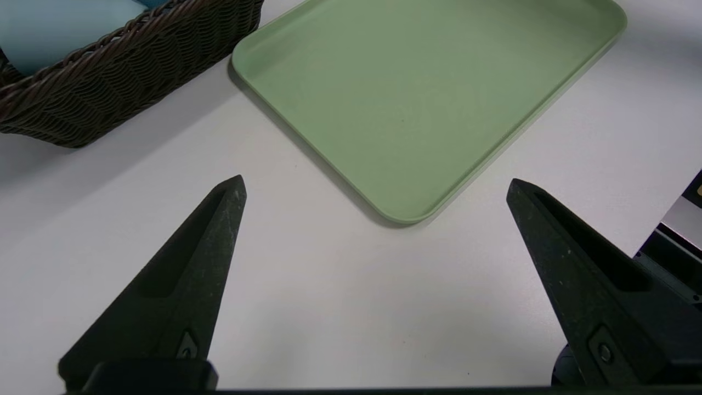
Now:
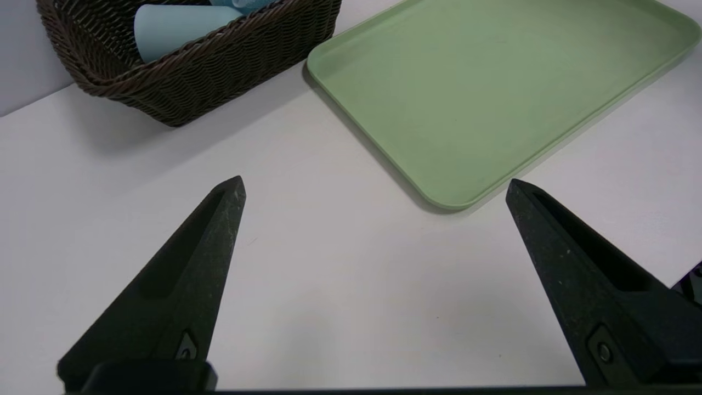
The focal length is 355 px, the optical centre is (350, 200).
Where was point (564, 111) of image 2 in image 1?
[509, 105]
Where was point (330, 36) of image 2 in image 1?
[256, 27]
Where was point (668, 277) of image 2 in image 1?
hidden
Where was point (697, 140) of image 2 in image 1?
[628, 129]
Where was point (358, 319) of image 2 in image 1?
[320, 355]
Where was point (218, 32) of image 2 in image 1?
[114, 35]
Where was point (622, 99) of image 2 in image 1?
[561, 89]
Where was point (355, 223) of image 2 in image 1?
[305, 247]
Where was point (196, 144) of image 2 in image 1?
[107, 167]
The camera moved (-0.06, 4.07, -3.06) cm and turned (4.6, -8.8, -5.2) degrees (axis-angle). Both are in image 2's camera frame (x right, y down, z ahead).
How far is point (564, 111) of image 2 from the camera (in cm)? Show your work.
Same point in image 1: (509, 105)
Lens distortion: small
With the camera's turn undone = (509, 105) rotated by (-4.6, 8.8, 5.2) degrees = (584, 146)
Shift in y = 146 - 111 = 35 px
Pixels from centre = 146 - 200 = -54 px
Depth = (focal length × move down - pixels from centre × move ahead) / shift = (355 × 4.07 - (-54) × (-3.06)) / 35 = (1444.85 - 165.24) / 35 = 1279.61 / 35 = 36.6 cm
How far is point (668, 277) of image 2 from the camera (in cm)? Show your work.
Same point in image 1: hidden, so can't triangulate
Depth by eye ≈ 28.0 cm
